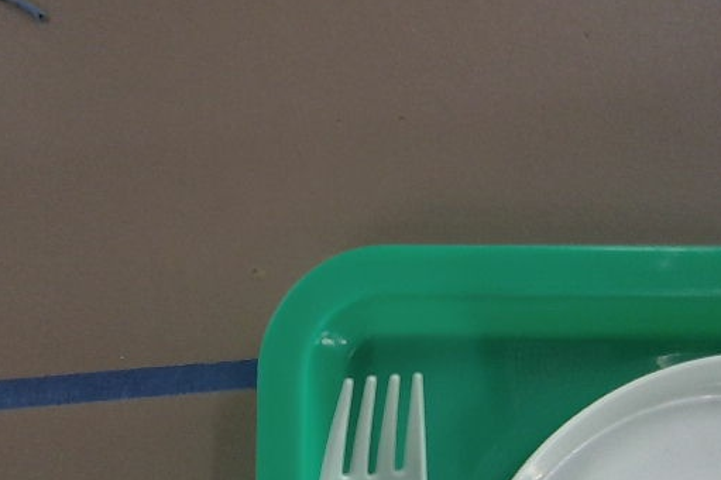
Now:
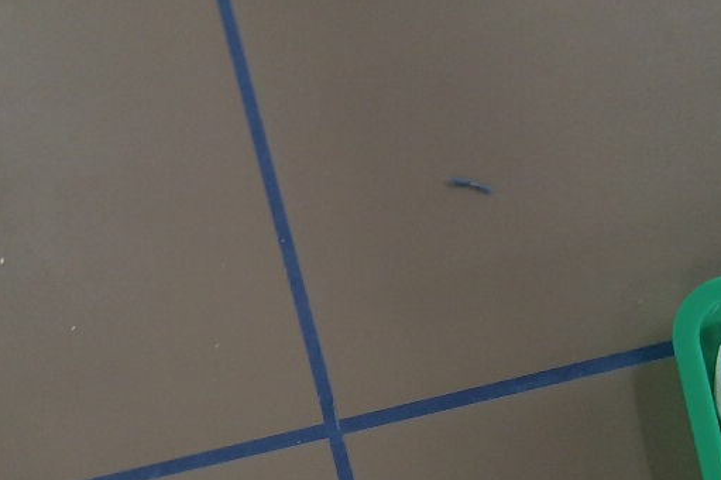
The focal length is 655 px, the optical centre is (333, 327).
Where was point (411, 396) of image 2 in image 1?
out of view
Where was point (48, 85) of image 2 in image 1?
out of view
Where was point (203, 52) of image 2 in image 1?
out of view
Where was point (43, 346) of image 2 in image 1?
out of view
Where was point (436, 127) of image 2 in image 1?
out of view
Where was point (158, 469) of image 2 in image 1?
out of view
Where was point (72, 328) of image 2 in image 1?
out of view
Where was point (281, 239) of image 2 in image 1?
out of view
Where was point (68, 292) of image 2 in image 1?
out of view
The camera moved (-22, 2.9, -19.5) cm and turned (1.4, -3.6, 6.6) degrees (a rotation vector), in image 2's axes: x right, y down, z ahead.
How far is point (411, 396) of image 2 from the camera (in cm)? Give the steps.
Same point in image 1: out of view, so can't triangulate
Depth ≈ 42.9 cm
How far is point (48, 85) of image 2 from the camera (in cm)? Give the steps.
Same point in image 1: out of view, so can't triangulate
Depth ≈ 47.9 cm
